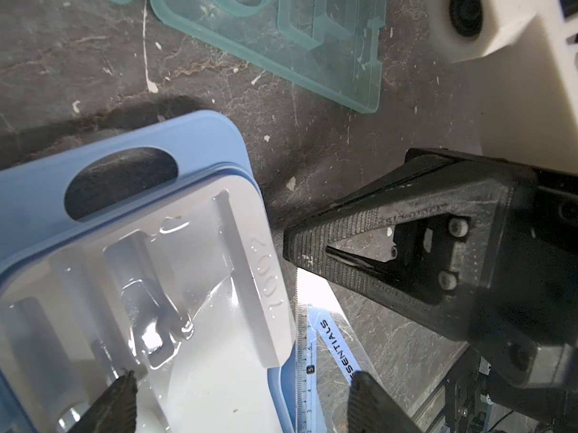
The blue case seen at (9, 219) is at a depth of seven centimetres.
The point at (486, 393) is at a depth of forty centimetres.
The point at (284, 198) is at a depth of seventeen centimetres.
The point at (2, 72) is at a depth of eight centimetres.
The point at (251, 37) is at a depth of fourteen centimetres.
